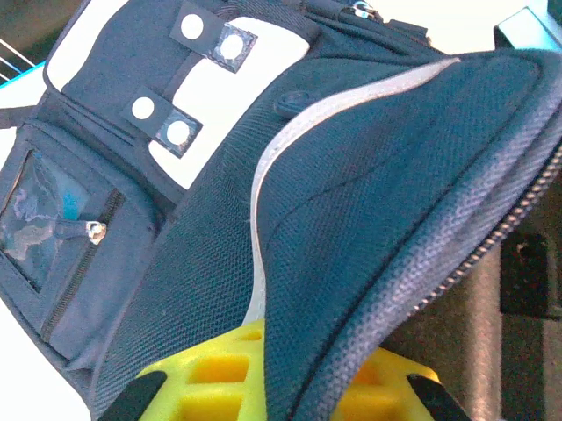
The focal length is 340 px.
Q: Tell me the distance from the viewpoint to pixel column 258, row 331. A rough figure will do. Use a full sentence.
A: Seen from the camera, pixel column 258, row 331 lies at a depth of 0.08 m.
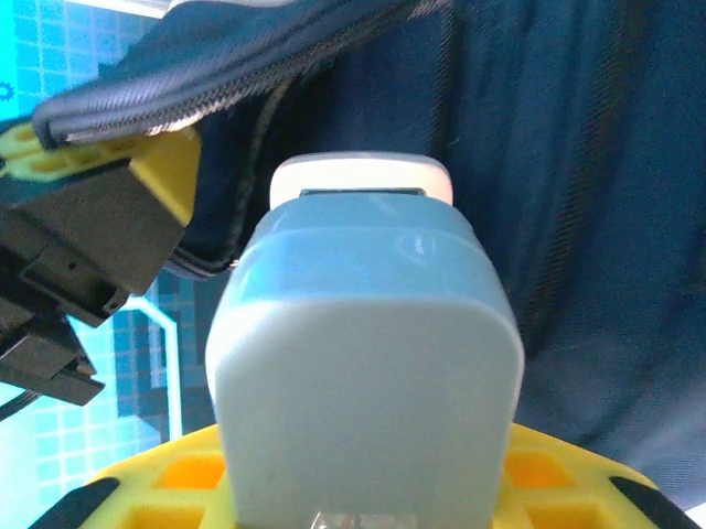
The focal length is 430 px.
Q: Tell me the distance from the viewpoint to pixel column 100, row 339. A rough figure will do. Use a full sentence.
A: Seen from the camera, pixel column 100, row 339 lies at a depth of 0.69 m.
